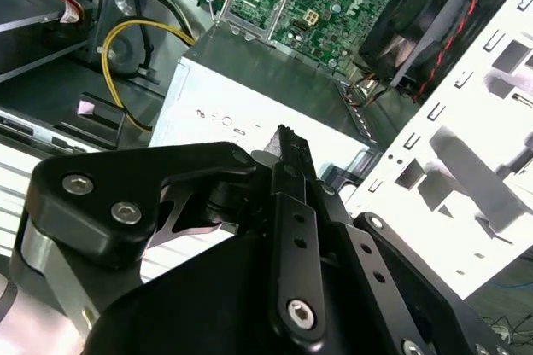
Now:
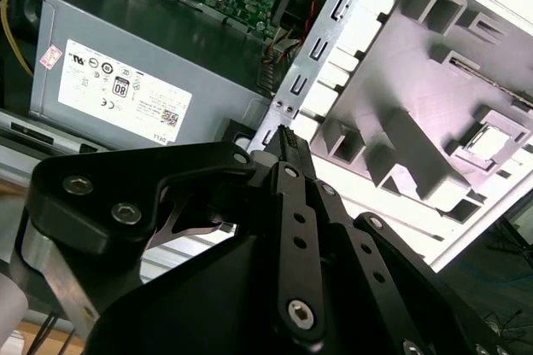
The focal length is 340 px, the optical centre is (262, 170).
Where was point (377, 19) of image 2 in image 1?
hidden
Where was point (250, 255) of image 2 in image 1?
on the gripper
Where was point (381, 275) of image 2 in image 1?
on the gripper
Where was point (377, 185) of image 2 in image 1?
[432, 210]
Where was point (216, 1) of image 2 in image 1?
[293, 40]
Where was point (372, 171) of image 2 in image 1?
[427, 196]
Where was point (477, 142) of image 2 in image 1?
[528, 169]
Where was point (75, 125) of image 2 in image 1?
hidden
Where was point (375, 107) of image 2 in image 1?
[432, 137]
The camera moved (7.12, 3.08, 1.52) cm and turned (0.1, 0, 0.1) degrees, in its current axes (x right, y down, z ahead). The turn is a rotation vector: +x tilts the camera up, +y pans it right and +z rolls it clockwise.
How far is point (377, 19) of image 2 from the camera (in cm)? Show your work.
Match in image 1: hidden, so can't triangulate
Estimated depth ≈ 33.0 cm
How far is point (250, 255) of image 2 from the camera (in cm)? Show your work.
Match in image 1: it moves with the camera, so can't triangulate
Estimated depth ≈ 8.4 cm
